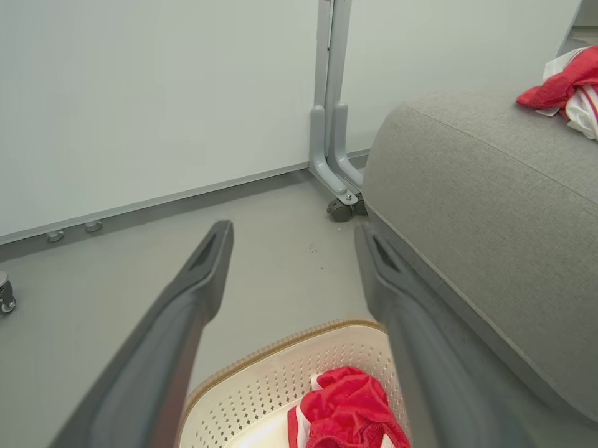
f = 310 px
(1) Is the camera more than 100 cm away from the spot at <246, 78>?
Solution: No
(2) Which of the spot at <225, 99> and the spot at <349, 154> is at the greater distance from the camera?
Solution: spot at <349, 154>
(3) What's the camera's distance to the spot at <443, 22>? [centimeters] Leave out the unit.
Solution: 78.4
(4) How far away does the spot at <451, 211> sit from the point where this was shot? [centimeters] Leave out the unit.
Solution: 46.3
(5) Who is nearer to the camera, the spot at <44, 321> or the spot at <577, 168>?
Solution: spot at <577, 168>
